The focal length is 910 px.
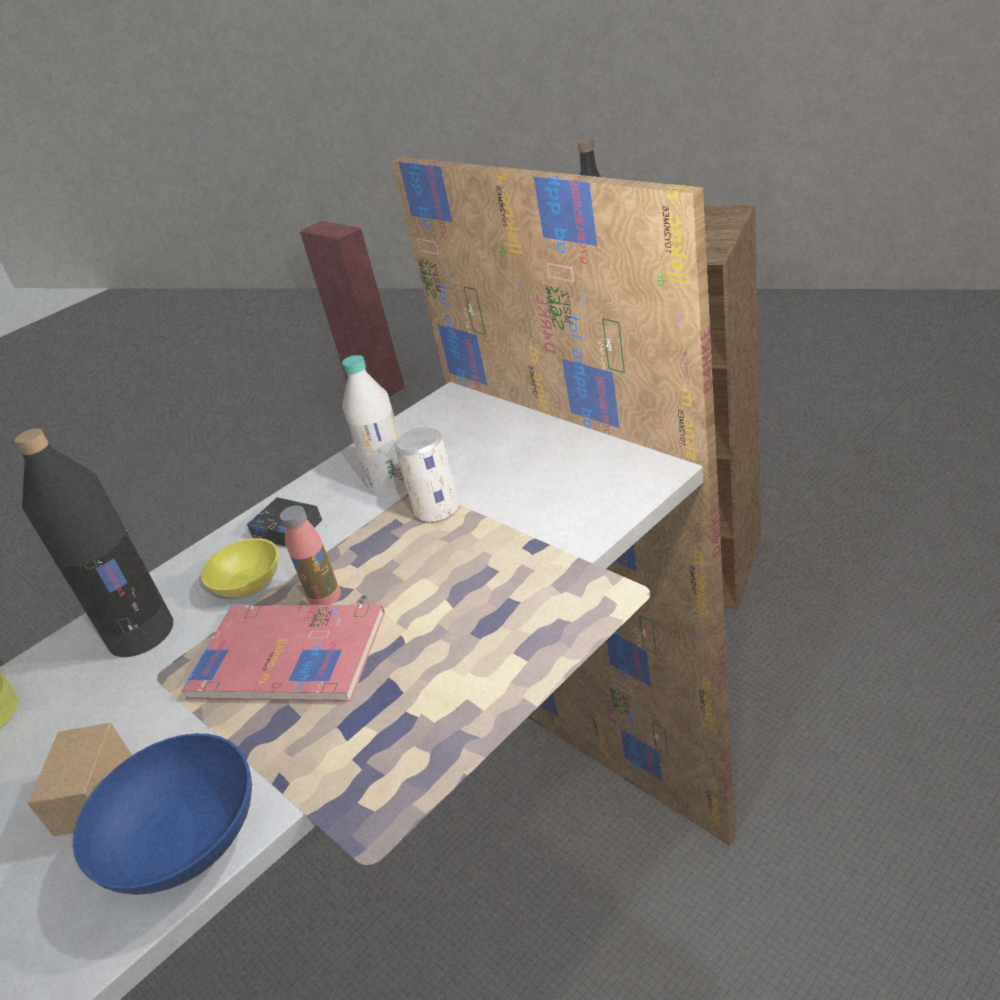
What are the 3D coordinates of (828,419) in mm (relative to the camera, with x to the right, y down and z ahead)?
(1054, -258, 2913)

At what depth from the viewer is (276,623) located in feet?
3.74

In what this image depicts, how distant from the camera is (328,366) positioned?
12.810 ft

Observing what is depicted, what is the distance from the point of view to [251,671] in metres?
1.08

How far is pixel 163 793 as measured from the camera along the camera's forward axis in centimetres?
95.8

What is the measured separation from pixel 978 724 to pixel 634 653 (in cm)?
82.7

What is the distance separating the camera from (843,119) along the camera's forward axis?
10.674 ft

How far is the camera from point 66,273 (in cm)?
536.2

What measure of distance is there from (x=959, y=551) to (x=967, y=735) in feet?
1.97

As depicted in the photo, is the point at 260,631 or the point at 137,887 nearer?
the point at 137,887

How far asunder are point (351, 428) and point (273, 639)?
334 millimetres

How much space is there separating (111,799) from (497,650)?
436mm

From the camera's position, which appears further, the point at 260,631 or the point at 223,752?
the point at 260,631

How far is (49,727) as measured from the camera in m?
1.09

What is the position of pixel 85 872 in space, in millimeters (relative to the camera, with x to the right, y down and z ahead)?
(-385, 346, 844)

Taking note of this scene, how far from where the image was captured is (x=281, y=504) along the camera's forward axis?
1.34 metres

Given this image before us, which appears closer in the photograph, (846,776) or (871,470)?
(846,776)

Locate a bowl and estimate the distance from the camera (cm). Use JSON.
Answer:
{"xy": [241, 568], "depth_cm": 126.4}

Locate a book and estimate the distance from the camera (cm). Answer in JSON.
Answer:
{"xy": [287, 653], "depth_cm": 109.3}
